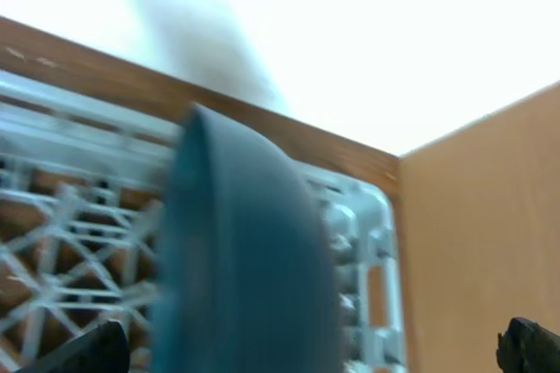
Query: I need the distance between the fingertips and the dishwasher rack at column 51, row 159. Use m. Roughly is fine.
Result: 0.26 m.
